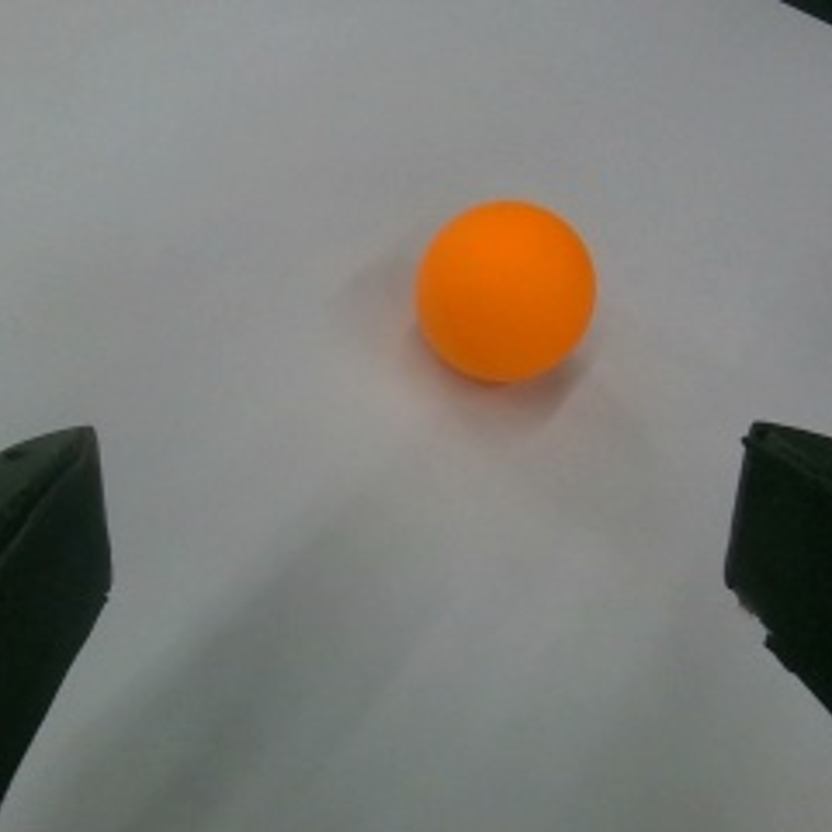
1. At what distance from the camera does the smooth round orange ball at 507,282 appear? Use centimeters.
15.3 centimeters.
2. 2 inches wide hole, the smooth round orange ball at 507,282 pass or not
Yes.
